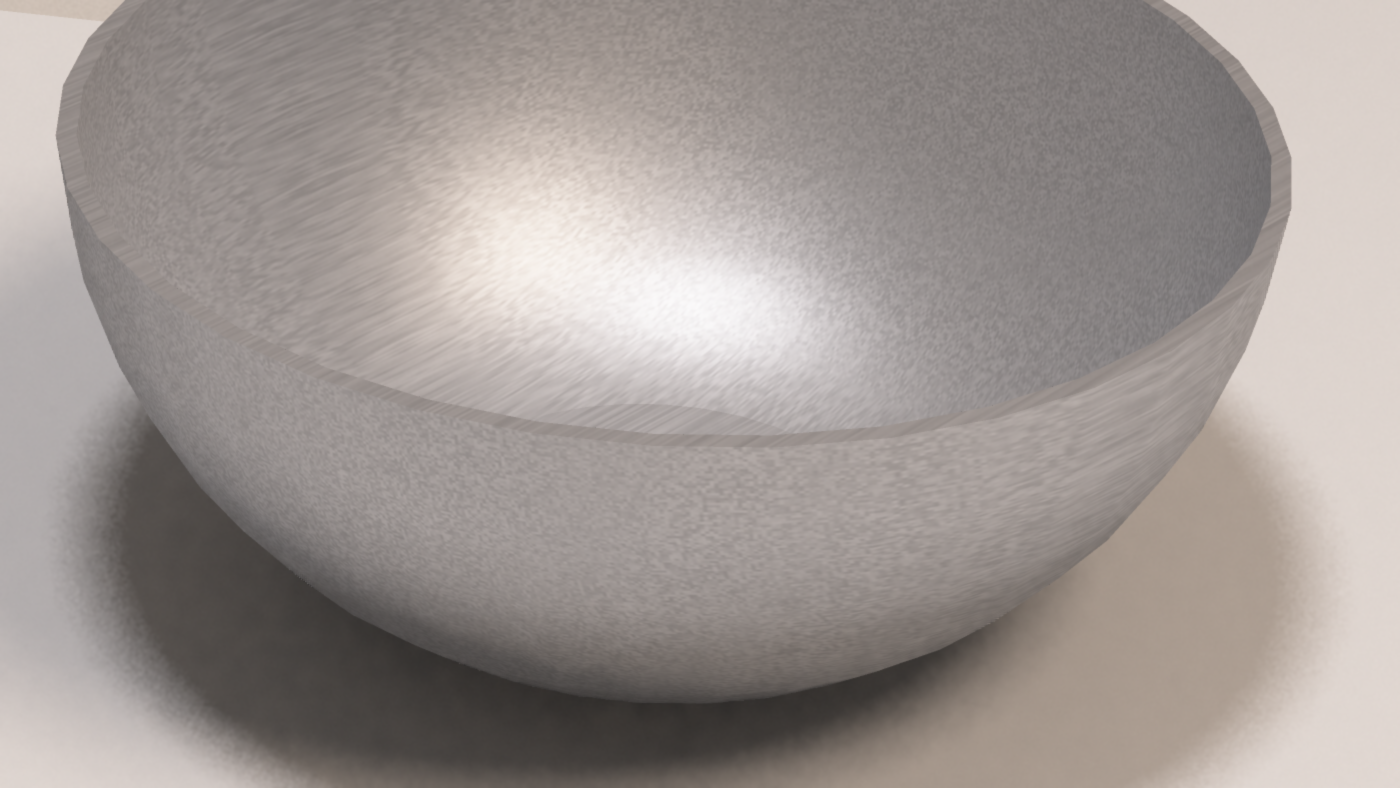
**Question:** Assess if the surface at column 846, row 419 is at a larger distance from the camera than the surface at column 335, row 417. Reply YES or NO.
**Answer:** YES.

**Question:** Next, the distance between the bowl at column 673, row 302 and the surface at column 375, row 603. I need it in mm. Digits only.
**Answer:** 130

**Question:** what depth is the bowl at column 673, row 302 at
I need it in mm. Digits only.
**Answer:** 726

